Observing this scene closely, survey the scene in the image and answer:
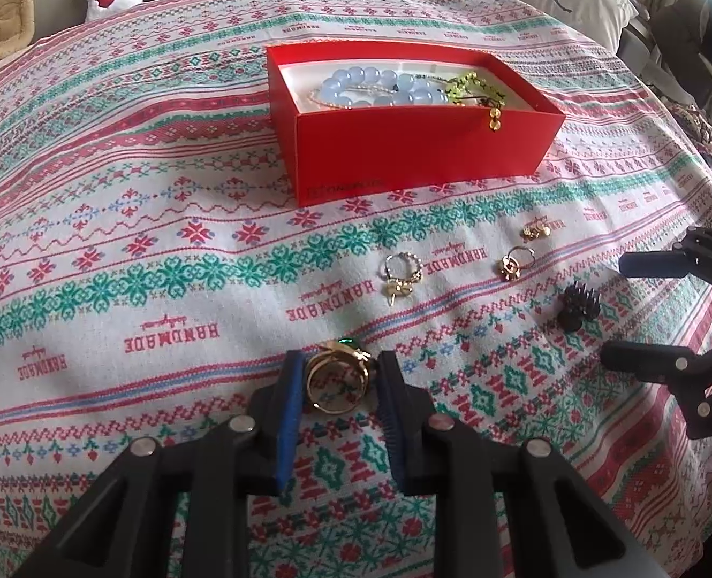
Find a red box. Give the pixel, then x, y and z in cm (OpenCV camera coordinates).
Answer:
[422,152], at (3.6, -7.3, 16.4)

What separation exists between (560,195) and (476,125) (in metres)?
0.102

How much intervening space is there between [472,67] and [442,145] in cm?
11.7

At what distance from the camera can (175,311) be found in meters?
0.121

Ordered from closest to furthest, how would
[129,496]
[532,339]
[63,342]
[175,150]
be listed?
[129,496] → [63,342] → [532,339] → [175,150]

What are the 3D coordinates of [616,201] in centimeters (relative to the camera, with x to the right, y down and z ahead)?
(23.8, -7.6, 22.2)

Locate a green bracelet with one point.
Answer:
(470, 85)

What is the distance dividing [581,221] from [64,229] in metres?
0.325

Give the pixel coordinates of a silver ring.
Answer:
(400, 275)

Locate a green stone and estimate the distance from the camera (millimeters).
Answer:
[335,379], 123 millimeters

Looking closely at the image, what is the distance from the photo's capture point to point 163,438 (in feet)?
0.329

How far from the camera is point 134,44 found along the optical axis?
0.230m

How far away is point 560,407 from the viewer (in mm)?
124

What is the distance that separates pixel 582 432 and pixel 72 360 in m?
0.230

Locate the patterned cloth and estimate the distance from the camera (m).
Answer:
(112, 241), 0.126 m

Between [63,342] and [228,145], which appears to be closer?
[63,342]

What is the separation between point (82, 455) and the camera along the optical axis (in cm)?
8.6

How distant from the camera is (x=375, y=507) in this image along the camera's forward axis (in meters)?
0.095

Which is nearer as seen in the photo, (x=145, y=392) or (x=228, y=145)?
(x=145, y=392)

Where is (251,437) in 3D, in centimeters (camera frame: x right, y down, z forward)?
(-2.5, 3.7, 7.3)

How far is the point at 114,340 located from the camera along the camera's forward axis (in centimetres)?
10.7

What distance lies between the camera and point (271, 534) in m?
0.085
